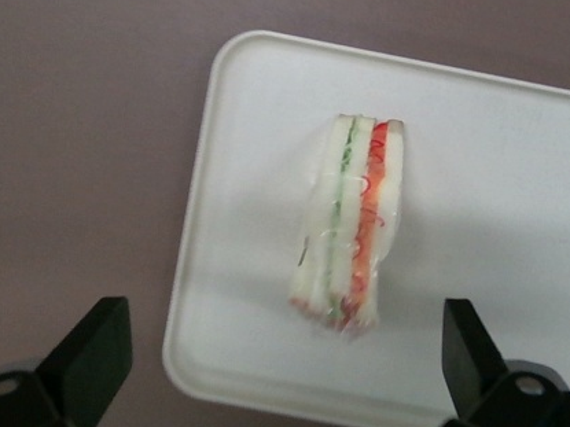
Do you think the cream tray or the sandwich is closer to the camera?
A) the sandwich
B) the cream tray
A)

Estimate the sandwich's real width, not how big it looks in the image.
A) 0.059 m
B) 0.031 m
C) 0.216 m
D) 0.112 m
A)

Distance of the cream tray at pixel (548, 210) relative to the sandwich at pixel (353, 224)?
A) 0.158 m
B) 0.283 m
A)

